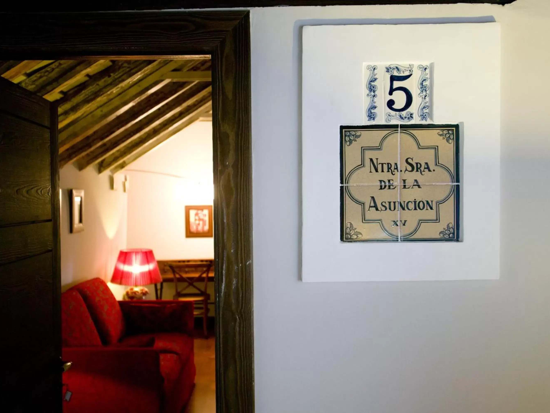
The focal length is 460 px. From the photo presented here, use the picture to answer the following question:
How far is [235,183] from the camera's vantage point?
1.45 metres

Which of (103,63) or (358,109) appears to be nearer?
(358,109)

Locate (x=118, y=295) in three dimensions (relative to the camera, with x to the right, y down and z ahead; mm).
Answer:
(-1959, 1109, 5764)

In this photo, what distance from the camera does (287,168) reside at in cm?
149

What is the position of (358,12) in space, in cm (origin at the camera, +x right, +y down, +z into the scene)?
(27, -62, 149)

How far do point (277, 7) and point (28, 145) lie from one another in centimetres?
121

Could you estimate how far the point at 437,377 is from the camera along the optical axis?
1.52m

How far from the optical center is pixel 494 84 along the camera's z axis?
1481 mm

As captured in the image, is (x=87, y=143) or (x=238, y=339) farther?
(x=87, y=143)

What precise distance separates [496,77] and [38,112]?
186 centimetres

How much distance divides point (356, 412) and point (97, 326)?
3.03m

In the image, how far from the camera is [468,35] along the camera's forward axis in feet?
4.83

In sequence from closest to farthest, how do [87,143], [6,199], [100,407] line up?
1. [6,199]
2. [100,407]
3. [87,143]

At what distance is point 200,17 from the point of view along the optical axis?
4.78ft

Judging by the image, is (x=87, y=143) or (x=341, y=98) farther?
(x=87, y=143)

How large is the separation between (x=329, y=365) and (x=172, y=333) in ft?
10.8

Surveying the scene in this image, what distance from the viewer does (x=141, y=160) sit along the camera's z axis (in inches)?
262

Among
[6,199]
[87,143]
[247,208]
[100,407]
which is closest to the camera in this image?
[247,208]

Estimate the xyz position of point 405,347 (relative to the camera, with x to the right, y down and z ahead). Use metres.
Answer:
(0.42, 0.46, 1.52)

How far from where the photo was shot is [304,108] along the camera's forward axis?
1.47 meters

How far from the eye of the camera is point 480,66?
1477mm

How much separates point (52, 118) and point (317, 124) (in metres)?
1.42

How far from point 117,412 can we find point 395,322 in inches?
87.5
